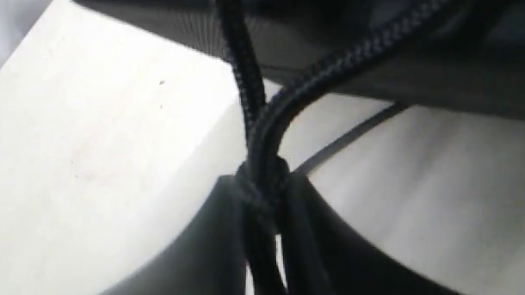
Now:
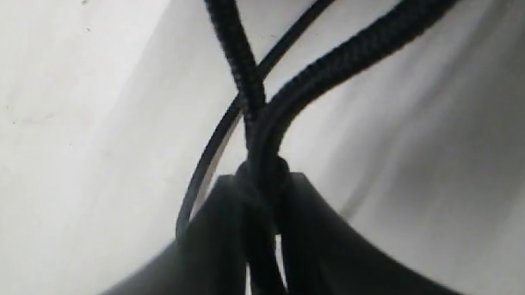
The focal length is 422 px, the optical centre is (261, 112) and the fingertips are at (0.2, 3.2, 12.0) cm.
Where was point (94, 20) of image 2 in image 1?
[166, 100]
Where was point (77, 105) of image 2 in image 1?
[140, 170]
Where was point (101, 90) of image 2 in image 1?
[164, 161]
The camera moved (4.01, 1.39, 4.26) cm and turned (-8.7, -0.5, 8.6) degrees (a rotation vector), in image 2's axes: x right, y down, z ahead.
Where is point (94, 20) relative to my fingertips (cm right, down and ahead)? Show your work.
Match in image 1: (166, 100)
Lens distortion: small
Corrected for the turn = (166, 100) rotated by (8.7, 0.5, -8.6) degrees = (163, 50)
Disparity in x = 163 - 94 = 69 px
Pixels from centre = 163 - 261 = -98 px
Depth = (focal length * move right - pixels from centre * move ahead) / disparity = (422 * 4.01 - (-98) * 4.26) / 69 = (1692.22 - (-417.48)) / 69 = 2109.7 / 69 = 30.6 cm
Right of the camera = (x - centre x) * depth / focal length = (94 - 261) * 30.6 / 422 = -12.1 cm
Down from the camera = (y - centre y) * depth / focal length = (20 - 112) * 30.6 / 422 = -6.7 cm
From the fingertips = (right, down, depth) - fingertips = (-12.1, -6.7, 30.6) - (0.2, 3.2, 12.0) = (-12.3, -9.9, 18.6) cm
Between the fingers? no
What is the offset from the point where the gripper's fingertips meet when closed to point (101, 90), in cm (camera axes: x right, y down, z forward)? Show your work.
Match in image 1: (164, 161)
Lens distortion: small
Corrected for the turn = (164, 161) rotated by (8.7, 0.5, -8.6) degrees = (172, 110)
Disparity in x = 172 - 101 = 71 px
Pixels from centre = 172 - 261 = -89 px
Depth = (focal length * move right - pixels from centre * move ahead) / disparity = (422 * 4.01 - (-89) * 4.26) / 71 = (1692.22 - (-379.14)) / 71 = 2071.36 / 71 = 29.2 cm
Right of the camera ~ -10.9 cm
Down from the camera ~ -1.5 cm
From the fingertips = (right, down, depth) - fingertips = (-10.9, -1.5, 29.2) - (0.2, 3.2, 12.0) = (-11.1, -4.7, 17.2) cm
Between the fingers? no
